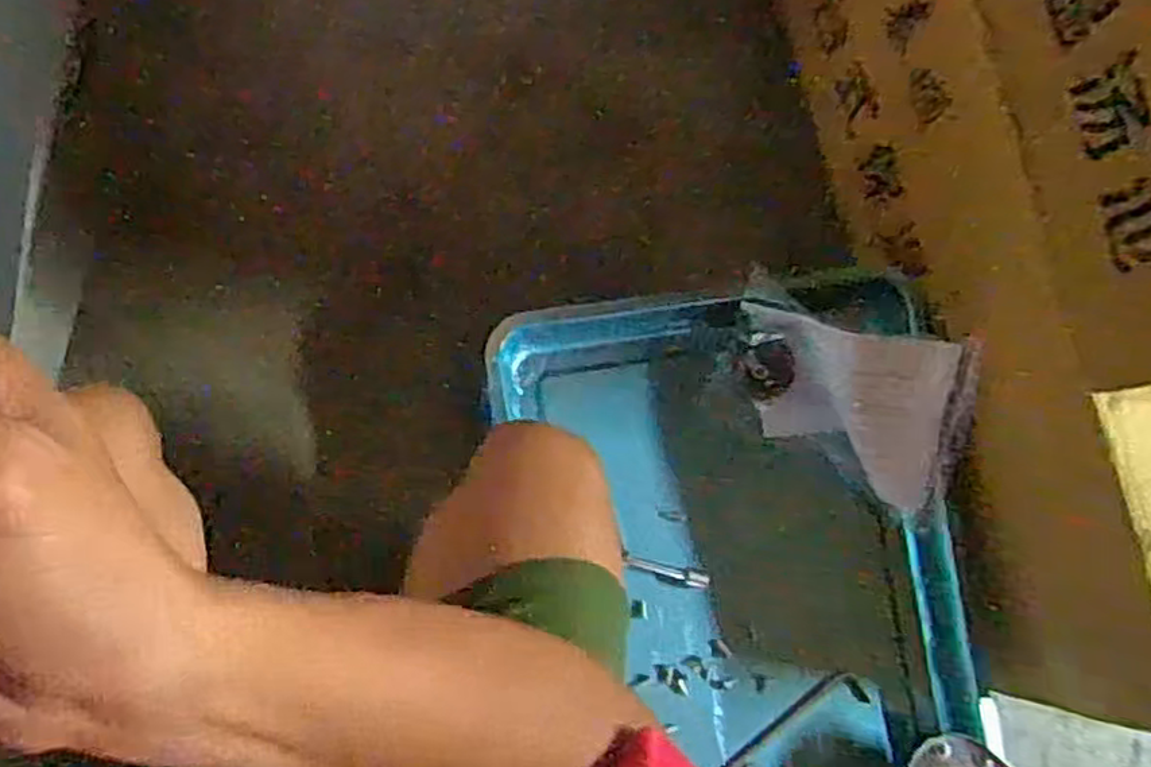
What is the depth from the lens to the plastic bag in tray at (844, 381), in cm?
79.3
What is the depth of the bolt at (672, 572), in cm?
80.8
